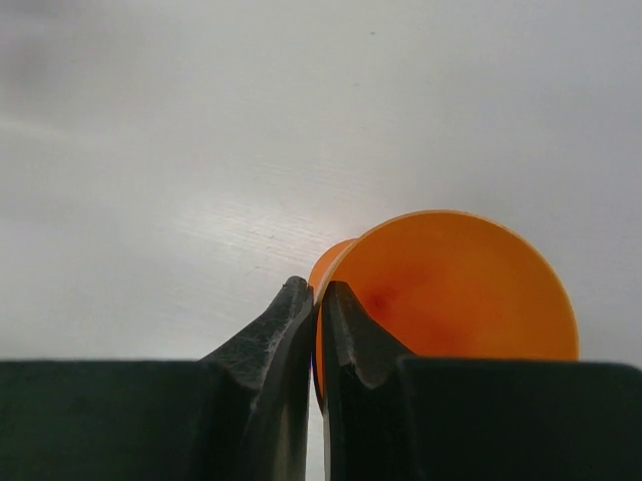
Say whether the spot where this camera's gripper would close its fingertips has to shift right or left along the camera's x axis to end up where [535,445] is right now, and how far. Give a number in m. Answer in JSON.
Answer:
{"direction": "right", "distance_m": 0.016}

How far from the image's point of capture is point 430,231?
0.157 metres

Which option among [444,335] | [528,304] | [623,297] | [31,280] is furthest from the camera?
[31,280]

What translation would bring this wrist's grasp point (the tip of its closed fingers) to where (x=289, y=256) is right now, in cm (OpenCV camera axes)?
(-2.3, -0.6, 18.8)

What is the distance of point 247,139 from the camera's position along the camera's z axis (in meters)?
0.349

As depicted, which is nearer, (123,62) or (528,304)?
(528,304)

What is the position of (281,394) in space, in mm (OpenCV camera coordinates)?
(-7, 26, 73)

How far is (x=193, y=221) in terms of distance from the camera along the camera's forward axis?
347 millimetres

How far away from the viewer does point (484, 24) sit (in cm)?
34.1

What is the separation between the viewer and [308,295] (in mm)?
131

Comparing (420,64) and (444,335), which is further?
(420,64)

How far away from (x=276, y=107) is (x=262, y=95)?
0.052 feet

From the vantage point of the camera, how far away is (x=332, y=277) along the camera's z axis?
144 mm

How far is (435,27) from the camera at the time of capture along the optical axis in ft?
1.131

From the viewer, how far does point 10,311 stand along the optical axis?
0.353 meters

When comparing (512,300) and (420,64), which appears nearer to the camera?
(512,300)

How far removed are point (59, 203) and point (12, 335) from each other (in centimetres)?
11.3

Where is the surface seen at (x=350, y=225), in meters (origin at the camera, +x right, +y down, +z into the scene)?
(0.023, -0.011, 0.336)

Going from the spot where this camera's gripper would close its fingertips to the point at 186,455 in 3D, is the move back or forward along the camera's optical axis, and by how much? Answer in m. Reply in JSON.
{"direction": "back", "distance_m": 0.115}

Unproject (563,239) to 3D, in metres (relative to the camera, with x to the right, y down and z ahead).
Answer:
(0.181, -0.001, 0.320)

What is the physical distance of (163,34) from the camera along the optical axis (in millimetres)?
365

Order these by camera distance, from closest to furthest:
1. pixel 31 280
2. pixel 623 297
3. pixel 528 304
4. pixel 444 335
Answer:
pixel 528 304 → pixel 444 335 → pixel 623 297 → pixel 31 280

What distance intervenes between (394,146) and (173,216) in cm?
18.5

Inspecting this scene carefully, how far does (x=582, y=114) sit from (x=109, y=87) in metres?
0.383

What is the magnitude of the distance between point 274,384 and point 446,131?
0.308m

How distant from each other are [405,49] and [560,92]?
0.125m

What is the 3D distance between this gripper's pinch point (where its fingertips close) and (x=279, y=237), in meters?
0.193
